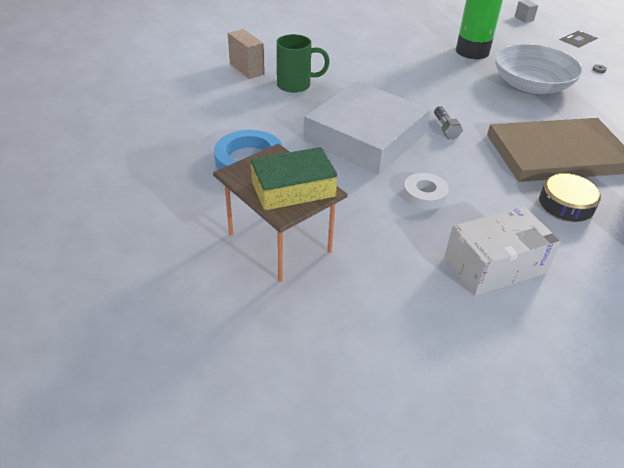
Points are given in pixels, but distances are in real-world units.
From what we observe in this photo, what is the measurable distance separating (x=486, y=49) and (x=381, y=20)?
28.5cm

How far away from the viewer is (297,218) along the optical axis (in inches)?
28.18

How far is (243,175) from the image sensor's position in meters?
0.78

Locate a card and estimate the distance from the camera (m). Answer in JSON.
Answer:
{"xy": [578, 39], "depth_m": 1.385}

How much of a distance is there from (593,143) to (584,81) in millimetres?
289

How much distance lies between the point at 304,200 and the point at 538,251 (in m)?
0.32

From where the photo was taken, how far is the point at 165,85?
1168mm

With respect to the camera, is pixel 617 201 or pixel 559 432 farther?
pixel 617 201

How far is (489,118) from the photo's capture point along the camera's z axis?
1112mm

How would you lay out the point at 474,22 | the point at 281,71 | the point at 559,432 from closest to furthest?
the point at 559,432, the point at 281,71, the point at 474,22

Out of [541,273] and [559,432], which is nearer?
[559,432]

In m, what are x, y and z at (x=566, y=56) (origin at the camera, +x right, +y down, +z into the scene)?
(0.535, -0.373, 1.219)

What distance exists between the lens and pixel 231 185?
76.0 centimetres

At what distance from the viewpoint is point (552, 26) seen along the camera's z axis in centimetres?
143.7

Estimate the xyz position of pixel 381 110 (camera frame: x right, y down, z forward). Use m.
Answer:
(0.123, -0.218, 1.025)

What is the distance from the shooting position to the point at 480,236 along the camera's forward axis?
2.538 feet

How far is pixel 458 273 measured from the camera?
80.3cm

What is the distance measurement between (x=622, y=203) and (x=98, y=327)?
0.81 metres

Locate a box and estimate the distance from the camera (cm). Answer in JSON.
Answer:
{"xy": [558, 148], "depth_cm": 99.9}
